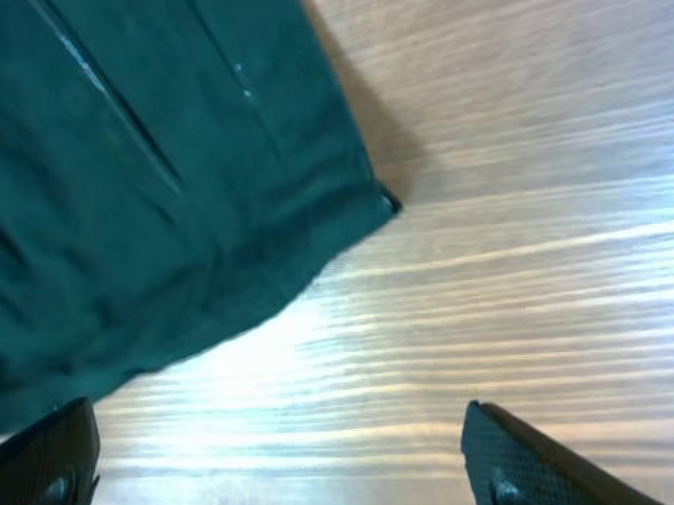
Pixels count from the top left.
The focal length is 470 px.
1. Report the point-to-point distance between the surface at 400,270 and the surface at 277,300. [centimetres] Number only.
6.5
2. Which sits in front relative to the camera, the surface at 277,300 or the surface at 491,68?
surface at 491,68
3. quick check: the surface at 484,233 or the surface at 26,439 closer to cam?
surface at 26,439
4. Which object lies further away from the lens, the surface at 400,270 or the surface at 501,126?
surface at 400,270
5. depth from camera for the surface at 627,224
[centimetres] Number only.
20.2
